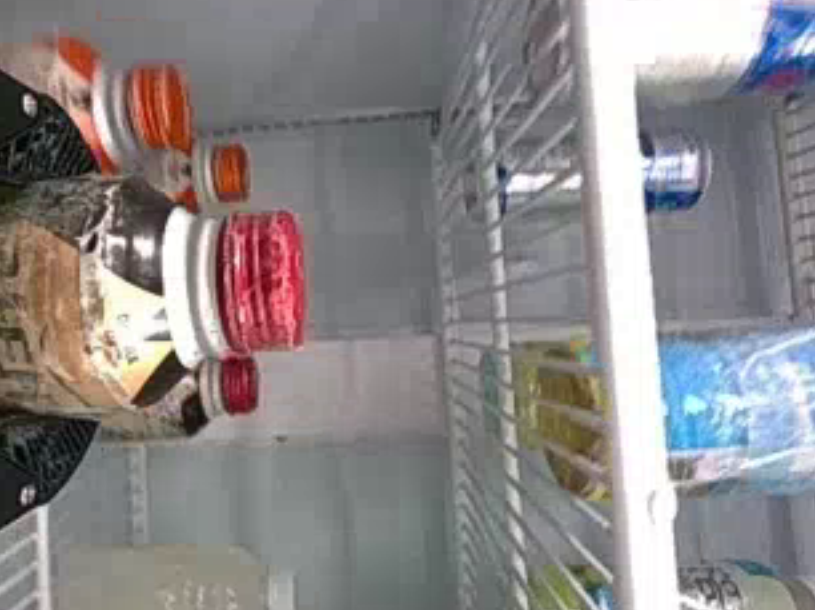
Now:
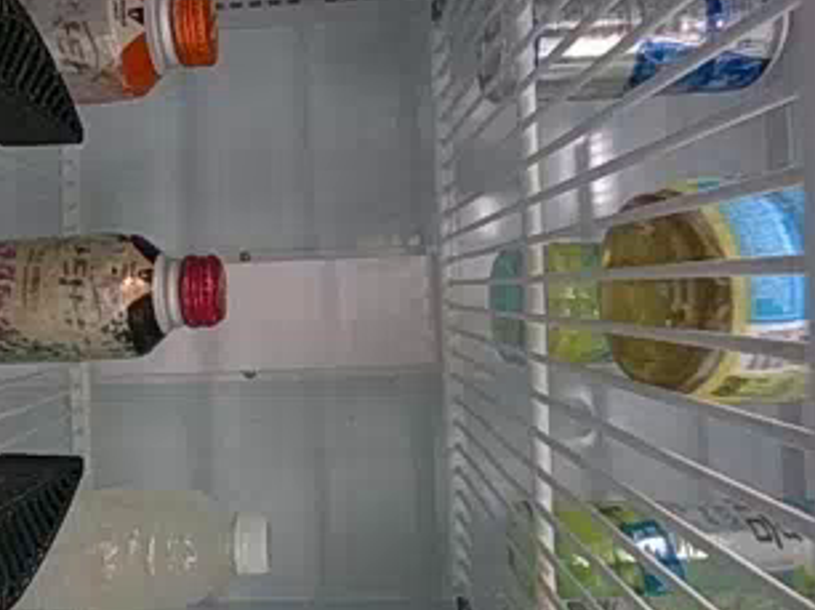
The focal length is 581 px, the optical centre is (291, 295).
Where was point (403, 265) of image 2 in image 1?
[412, 344]
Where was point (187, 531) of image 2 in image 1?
[230, 582]
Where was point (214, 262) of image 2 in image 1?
[248, 362]
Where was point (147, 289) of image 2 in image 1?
[196, 386]
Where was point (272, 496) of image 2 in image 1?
[302, 545]
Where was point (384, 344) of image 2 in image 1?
[397, 413]
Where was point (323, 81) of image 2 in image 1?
[340, 184]
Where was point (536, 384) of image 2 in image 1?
[509, 469]
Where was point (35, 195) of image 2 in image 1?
hidden
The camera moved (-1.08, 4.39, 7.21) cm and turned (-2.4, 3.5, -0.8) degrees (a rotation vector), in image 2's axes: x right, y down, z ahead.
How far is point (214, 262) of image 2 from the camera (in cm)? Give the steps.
In image 1: (248, 362)
Lens distortion: small
Without the rotation = (248, 362) rotated by (2.4, -3.5, 0.8) degrees = (212, 337)
Disparity in y = 337 - 262 = 75 px
Pixels from centre = 337 - 295 = 42 px
Depth = (focal length * move down - pixels from centre * move ahead) / disparity = (581 * 4.39 - 42 * 7.21) / 75 = (2550.59 - 302.82) / 75 = 2247.77 / 75 = 30.0 cm
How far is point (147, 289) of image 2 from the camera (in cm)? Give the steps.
In image 1: (196, 386)
Lens distortion: small
Without the rotation = (196, 386) rotated by (2.4, -3.5, 0.8) degrees = (159, 361)
Disparity in y = 361 - 289 = 72 px
Pixels from centre = 361 - 295 = 66 px
Depth = (focal length * move down - pixels from centre * move ahead) / disparity = (581 * 4.39 - 66 * 7.21) / 72 = (2550.59 - 475.86) / 72 = 2074.73 / 72 = 28.8 cm
